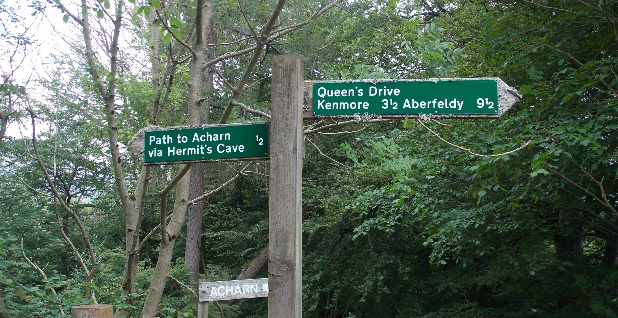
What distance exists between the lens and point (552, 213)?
709cm

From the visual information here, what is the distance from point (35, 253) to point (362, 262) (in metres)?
8.67

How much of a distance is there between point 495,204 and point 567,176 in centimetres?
99

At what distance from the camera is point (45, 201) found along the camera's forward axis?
1242cm

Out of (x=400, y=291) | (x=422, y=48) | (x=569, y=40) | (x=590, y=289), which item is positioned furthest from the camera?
(x=400, y=291)

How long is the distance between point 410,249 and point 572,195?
6.07 m

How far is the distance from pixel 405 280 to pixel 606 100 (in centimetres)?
734

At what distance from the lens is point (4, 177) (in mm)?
8711

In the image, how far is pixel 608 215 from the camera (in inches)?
249

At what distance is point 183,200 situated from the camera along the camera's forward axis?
386 cm

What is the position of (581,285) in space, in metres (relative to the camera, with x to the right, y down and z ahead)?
(4.07, 1.90, 6.62)

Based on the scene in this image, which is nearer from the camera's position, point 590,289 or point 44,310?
point 44,310

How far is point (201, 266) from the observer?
15188 millimetres

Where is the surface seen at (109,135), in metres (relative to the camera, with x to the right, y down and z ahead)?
(-1.80, -0.21, 3.98)

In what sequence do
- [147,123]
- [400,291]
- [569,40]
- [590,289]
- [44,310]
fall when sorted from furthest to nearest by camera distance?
[400,291] > [590,289] > [569,40] > [147,123] > [44,310]

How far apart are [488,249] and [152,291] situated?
5.82 meters

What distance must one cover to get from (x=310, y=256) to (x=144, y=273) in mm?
4038

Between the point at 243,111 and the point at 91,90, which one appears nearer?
the point at 91,90

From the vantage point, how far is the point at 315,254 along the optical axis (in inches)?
454

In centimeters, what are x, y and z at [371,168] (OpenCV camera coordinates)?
(70, 10, 495)

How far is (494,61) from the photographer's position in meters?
6.40

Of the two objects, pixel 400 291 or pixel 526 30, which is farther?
pixel 400 291

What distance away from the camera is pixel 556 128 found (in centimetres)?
425
